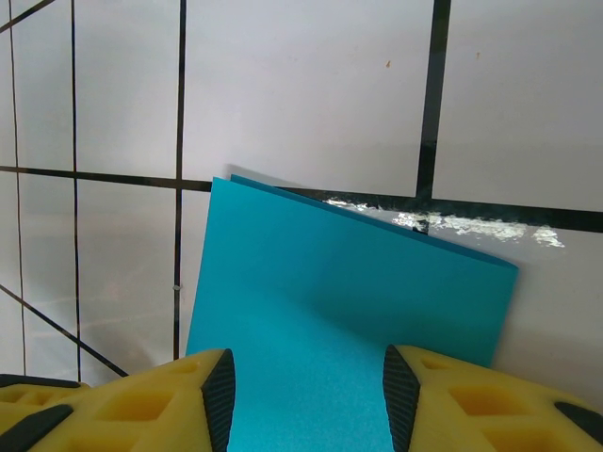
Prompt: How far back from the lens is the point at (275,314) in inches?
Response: 4.7 inches

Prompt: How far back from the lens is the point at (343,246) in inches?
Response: 4.0 inches

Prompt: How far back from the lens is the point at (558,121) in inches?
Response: 2.9 inches

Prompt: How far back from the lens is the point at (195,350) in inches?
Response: 5.8 inches

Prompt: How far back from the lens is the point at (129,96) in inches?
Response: 6.6 inches

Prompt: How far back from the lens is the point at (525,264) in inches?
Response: 3.1 inches

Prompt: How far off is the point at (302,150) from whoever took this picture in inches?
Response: 4.4 inches

